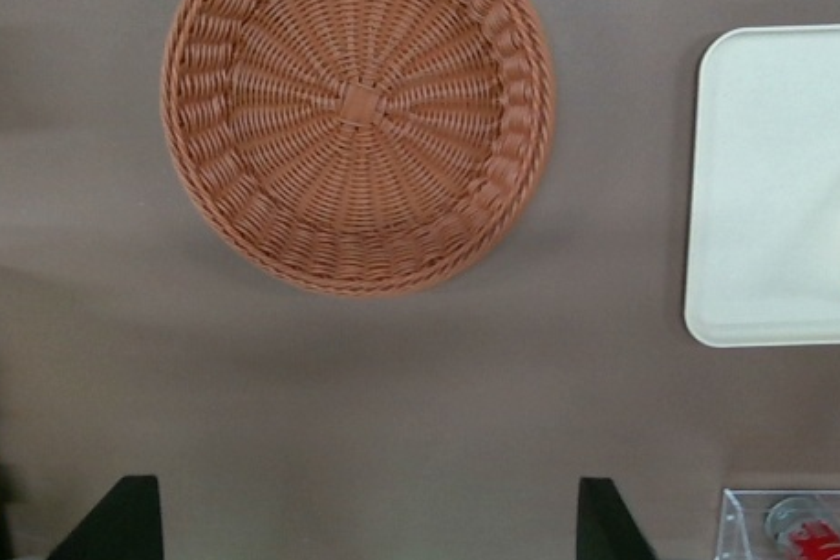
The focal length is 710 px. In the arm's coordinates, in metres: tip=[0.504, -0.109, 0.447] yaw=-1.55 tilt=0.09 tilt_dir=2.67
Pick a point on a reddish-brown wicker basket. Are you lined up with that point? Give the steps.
Reddish-brown wicker basket: pixel (359, 75)
Going straight down, the gripper lands at: (430, 197)
Error right in the image ≈ -0.055 m
Error up in the image ≈ 0.098 m
Image right, in the arm's axes = (cos(yaw), sin(yaw)) = (cos(-1.55), sin(-1.55)) = (0.021, -1.000)
Image up, in the arm's axes = (-sin(yaw), cos(yaw)) = (1.000, 0.021)
Move = error right × image right + error up × image up = -0.055 × (0.021, -1.000) + 0.098 × (1.000, 0.021) = (0.097, 0.057) m
Target = tip + move = (0.504, -0.109) + (0.097, 0.057) = (0.601, -0.052) m
Distance to move = √(0.097² + 0.057²) = 0.113 m
Lined up (within 0.02 m)? 0.113 ≥ 0.02, so no
